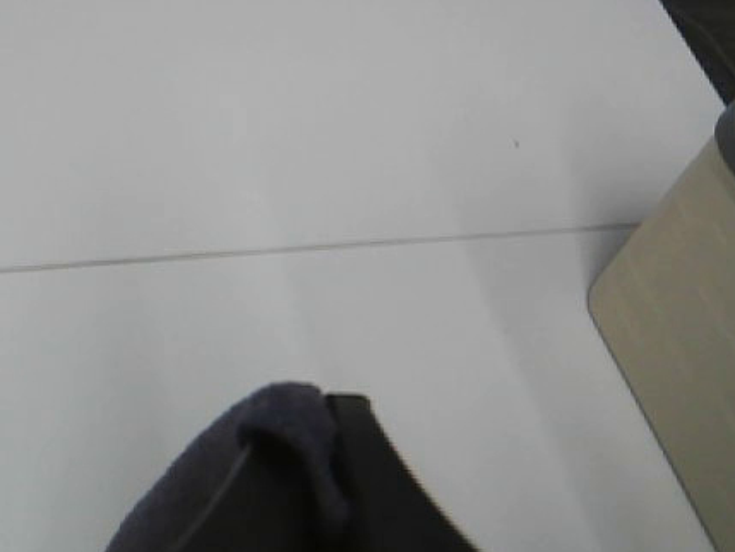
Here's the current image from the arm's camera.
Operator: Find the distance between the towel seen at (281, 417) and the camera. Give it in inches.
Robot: 4.3 in.
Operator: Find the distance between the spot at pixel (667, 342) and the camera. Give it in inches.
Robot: 24.8 in.
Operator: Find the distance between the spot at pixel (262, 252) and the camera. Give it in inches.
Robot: 25.2 in.
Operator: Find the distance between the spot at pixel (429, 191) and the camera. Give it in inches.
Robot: 28.5 in.
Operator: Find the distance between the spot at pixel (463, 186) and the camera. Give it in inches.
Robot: 29.1 in.
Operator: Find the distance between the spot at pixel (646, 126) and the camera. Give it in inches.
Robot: 33.6 in.
